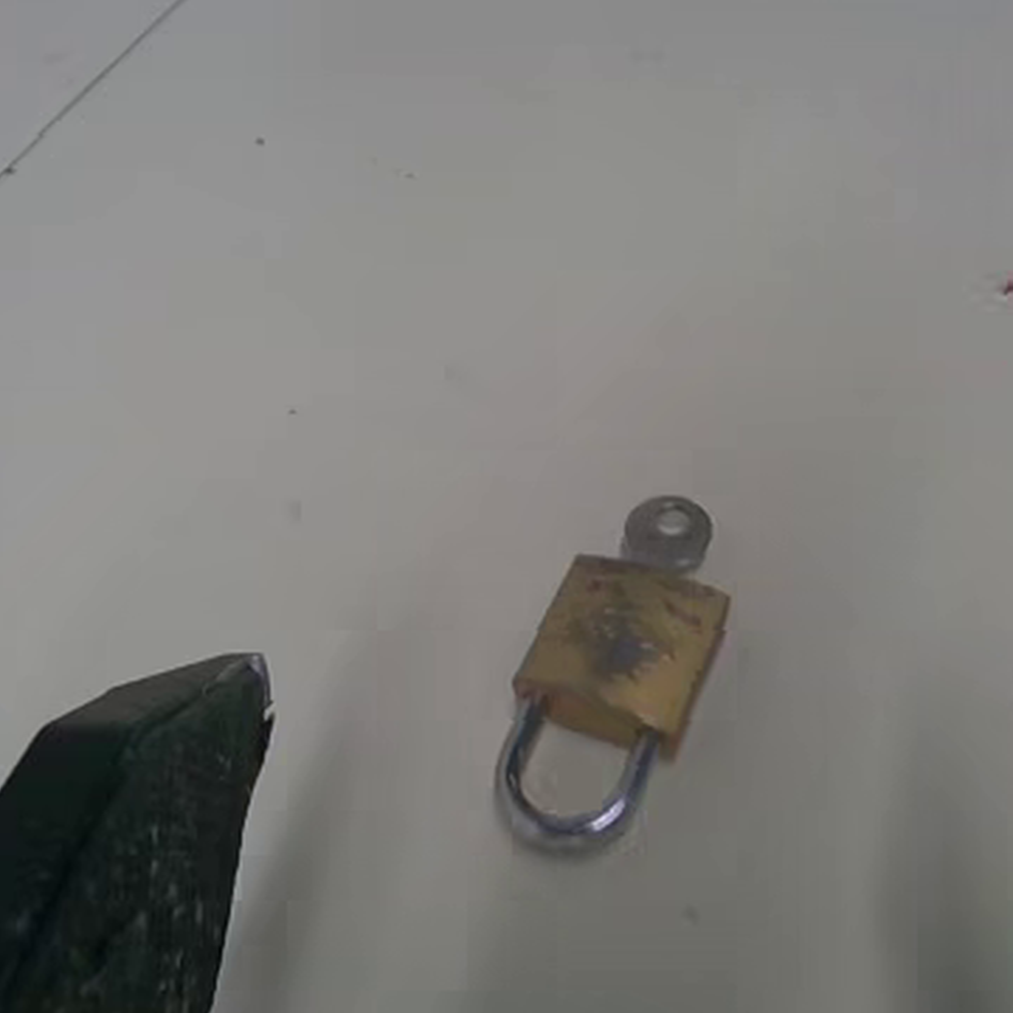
estimated depth of the brass padlock near (617,668): 151 millimetres
the brass padlock near (617,668) - width: 24 millimetres
